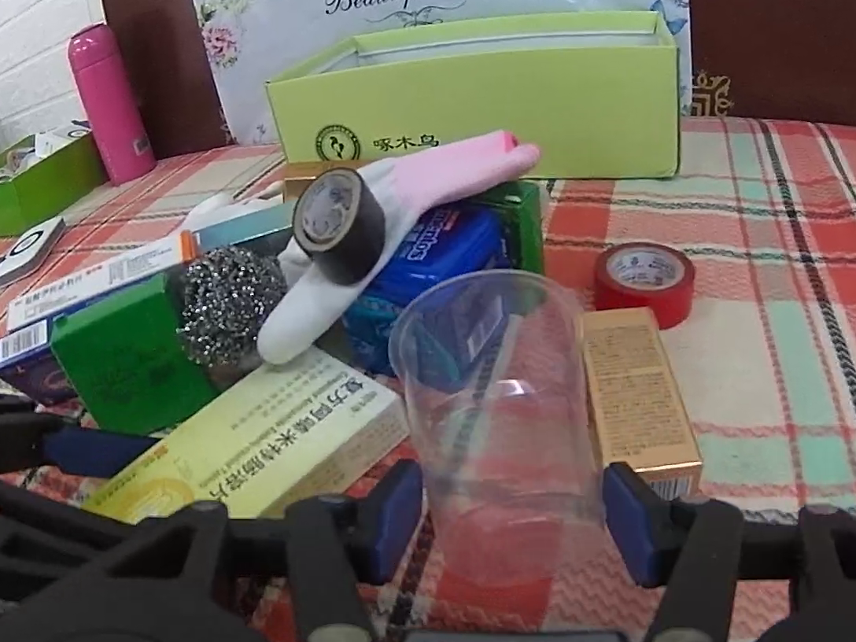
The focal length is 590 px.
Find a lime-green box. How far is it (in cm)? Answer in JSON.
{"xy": [580, 85], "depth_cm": 33.0}
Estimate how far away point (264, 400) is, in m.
0.21
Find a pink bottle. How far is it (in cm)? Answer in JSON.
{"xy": [95, 57], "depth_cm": 47.5}
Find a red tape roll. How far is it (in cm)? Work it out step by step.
Pixel: (654, 277)
Endpoints: (596, 273), (694, 293)
Size in the image = √((694 - 596)² + (293 - 273)²) = 100 px
Actual size ≈ 4.5 cm
Distance from the camera = focal length × actual size / size in the image = 590 × 4.5 / 100 = 26.6 cm
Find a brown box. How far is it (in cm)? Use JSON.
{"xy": [641, 426], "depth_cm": 18.0}
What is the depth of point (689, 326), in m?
0.25
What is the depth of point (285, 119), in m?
0.38
